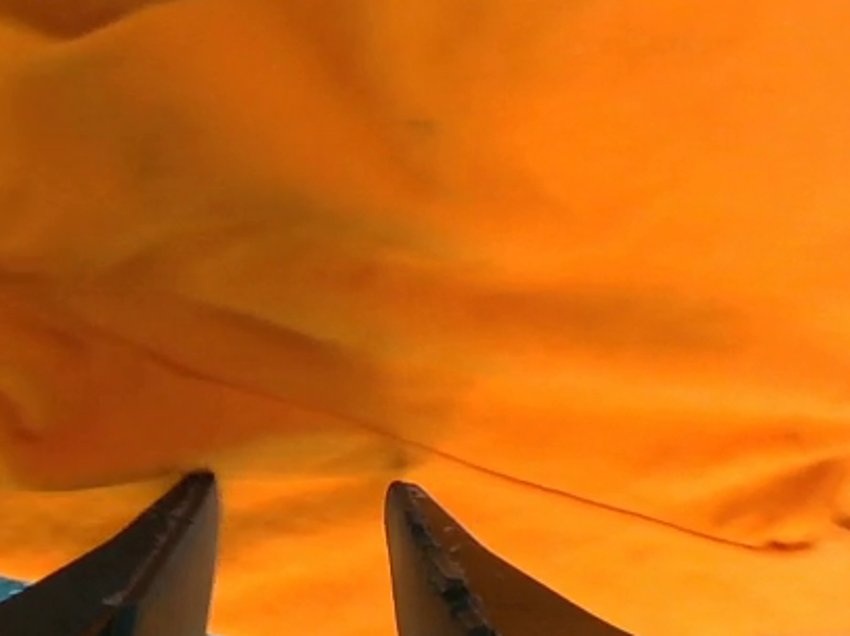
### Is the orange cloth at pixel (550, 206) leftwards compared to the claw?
No

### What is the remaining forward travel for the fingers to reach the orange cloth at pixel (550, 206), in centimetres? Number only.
3.1

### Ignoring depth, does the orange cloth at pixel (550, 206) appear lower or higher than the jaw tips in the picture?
Higher

